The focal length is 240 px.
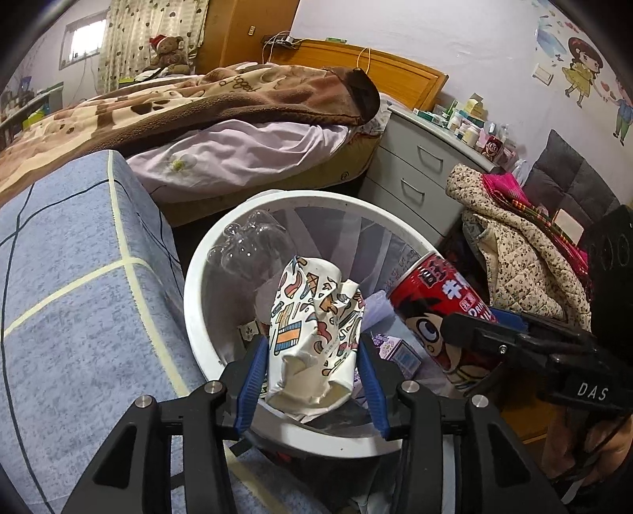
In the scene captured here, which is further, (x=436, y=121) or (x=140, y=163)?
(x=436, y=121)

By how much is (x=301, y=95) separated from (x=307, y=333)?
2.659 ft

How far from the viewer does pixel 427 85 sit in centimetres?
75.7

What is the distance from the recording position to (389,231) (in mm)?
258

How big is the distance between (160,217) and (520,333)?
0.508 meters

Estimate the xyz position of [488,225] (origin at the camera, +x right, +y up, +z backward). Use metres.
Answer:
(0.359, 0.108, -0.401)

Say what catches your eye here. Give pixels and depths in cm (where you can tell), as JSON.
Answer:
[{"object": "bed", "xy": [222, 114], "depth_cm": 45.0}, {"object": "blue checked cover", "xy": [71, 301]}, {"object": "clear bottle", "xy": [245, 249]}, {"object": "small purple carton", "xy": [396, 348], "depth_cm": 20.3}, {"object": "crumpled paper cup", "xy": [313, 336], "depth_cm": 10.3}, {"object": "white bin", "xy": [198, 301], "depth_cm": 14.0}]

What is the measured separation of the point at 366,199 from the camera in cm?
90.5

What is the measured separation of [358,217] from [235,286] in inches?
5.90

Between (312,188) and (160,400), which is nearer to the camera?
(160,400)

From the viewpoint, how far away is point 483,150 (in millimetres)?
550

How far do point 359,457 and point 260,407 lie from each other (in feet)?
0.202

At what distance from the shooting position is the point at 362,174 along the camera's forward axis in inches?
33.93

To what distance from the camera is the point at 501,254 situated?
0.371 meters

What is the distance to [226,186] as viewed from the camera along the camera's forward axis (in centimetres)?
48.3

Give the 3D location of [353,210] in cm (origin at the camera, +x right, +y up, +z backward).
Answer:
(4.3, 7.3, -25.7)

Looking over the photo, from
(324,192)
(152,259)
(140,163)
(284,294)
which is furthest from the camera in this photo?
(140,163)

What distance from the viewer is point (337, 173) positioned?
76.1 centimetres
